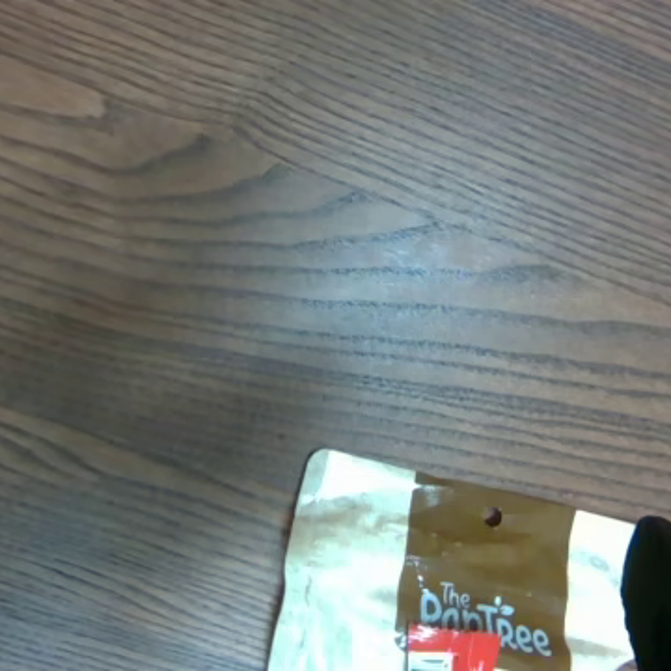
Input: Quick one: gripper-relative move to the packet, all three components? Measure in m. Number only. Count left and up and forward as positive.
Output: [-0.059, -0.115, 0.112]
